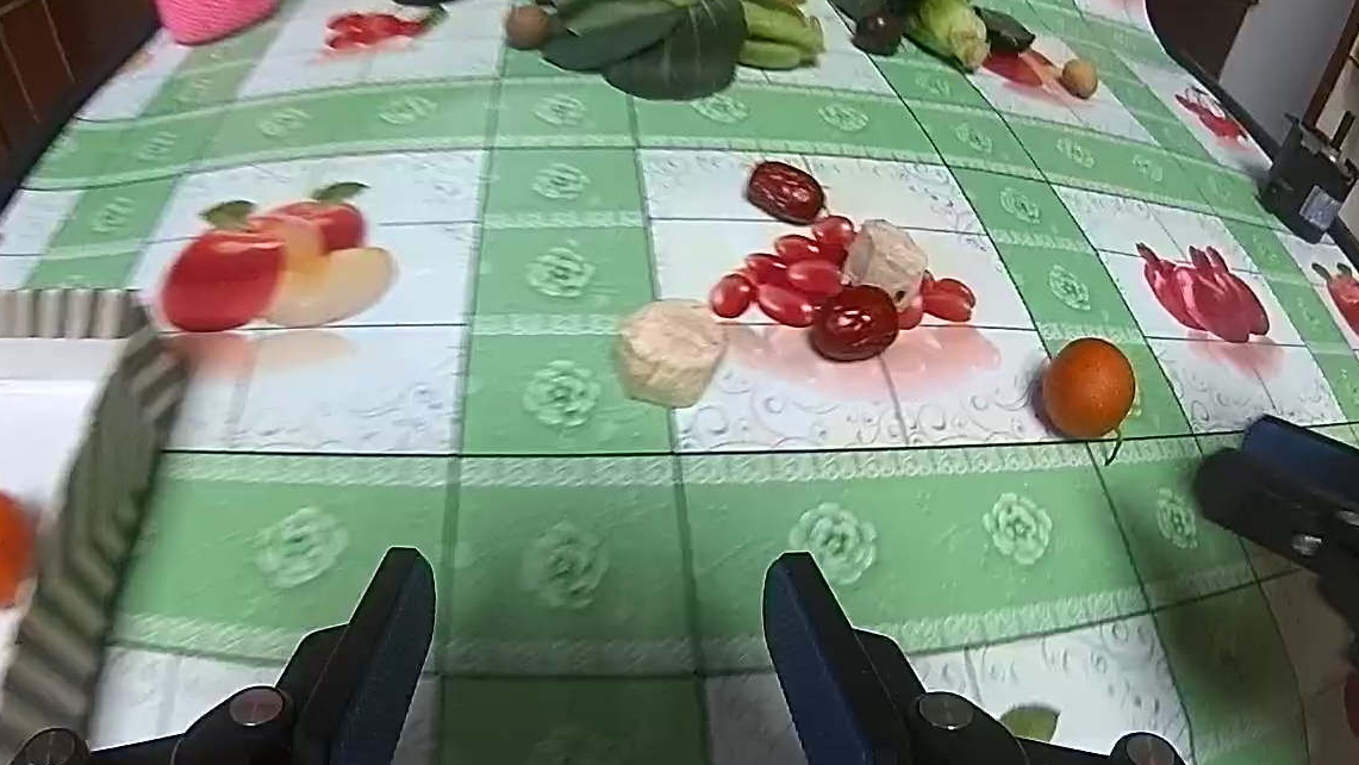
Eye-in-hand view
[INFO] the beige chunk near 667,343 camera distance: 196 millimeters
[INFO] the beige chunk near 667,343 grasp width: 28 millimeters
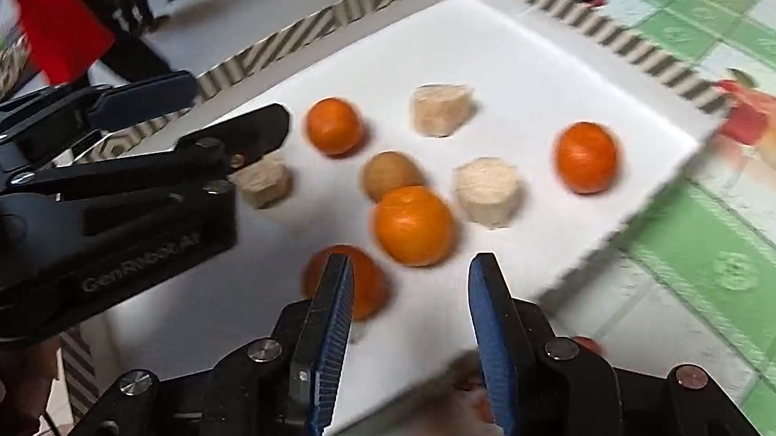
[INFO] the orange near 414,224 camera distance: 167 millimeters
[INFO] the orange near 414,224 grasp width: 33 millimeters
